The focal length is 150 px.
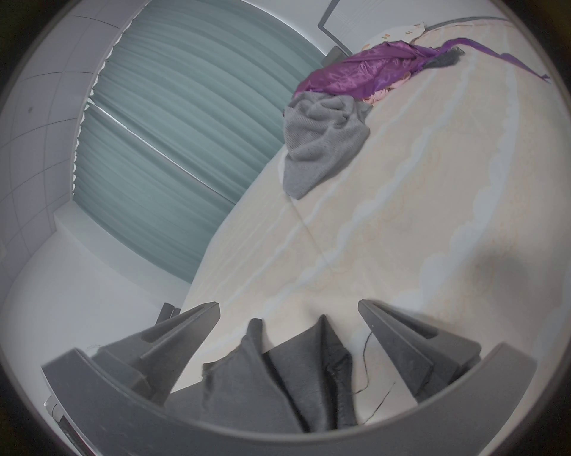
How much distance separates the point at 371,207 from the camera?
0.414 ft

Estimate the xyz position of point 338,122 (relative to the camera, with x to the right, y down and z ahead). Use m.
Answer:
(0.078, -0.155, 0.193)

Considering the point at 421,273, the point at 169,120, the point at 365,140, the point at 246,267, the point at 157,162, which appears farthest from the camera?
the point at 157,162

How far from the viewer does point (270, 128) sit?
4.131 ft

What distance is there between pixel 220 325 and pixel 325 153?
1.066 feet

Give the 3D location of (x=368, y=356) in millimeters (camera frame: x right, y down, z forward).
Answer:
(48, 74, 66)

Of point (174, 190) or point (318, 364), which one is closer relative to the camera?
point (318, 364)

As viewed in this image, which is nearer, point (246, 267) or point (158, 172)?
point (246, 267)

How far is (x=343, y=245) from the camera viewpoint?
131mm

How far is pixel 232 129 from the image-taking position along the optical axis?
4.001 feet

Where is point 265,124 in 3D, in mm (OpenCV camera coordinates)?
(-181, -939, 1236)

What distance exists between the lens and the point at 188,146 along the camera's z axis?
1.232m

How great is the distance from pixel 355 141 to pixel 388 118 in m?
0.074

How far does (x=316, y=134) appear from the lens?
0.721 ft

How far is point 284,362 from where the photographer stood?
9.5 centimetres

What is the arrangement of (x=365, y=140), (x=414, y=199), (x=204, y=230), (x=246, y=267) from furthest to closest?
(x=204, y=230) > (x=246, y=267) > (x=365, y=140) > (x=414, y=199)

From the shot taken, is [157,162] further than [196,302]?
Yes

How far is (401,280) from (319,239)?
0.304 feet

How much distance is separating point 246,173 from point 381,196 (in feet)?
4.888

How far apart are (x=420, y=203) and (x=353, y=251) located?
0.063 m

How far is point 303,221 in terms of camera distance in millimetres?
208

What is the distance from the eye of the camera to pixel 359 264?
108mm

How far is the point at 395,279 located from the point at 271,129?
152.0 centimetres
